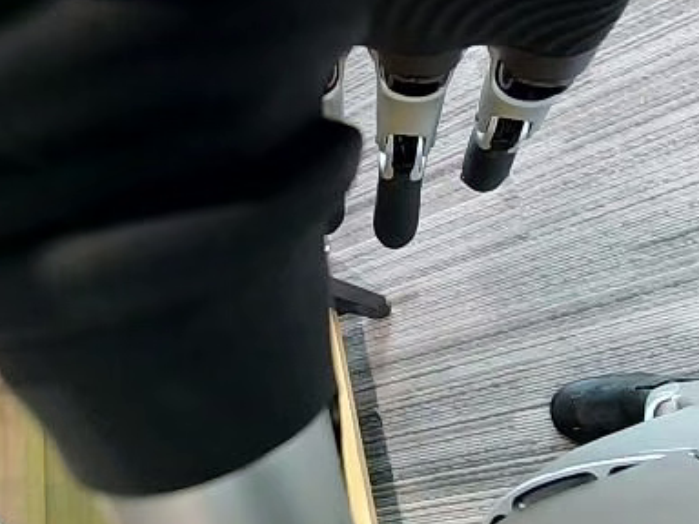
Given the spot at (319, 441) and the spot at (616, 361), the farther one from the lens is the spot at (616, 361).
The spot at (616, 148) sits 54 centimeters from the camera.
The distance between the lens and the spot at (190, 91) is 4 centimeters.
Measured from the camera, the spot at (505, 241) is 57 centimeters away.
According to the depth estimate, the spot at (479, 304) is 58 centimeters from the camera.
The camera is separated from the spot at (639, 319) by 50 centimeters.
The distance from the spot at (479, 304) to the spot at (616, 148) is 21 centimeters.
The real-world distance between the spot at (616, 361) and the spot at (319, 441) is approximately 51 centimeters.
